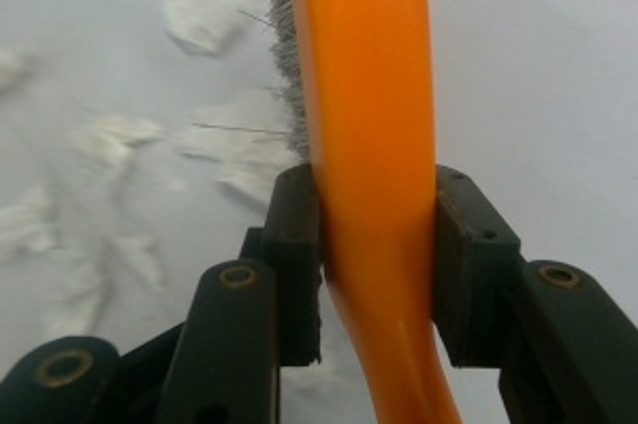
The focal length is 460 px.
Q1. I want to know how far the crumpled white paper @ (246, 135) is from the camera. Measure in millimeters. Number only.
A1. 202

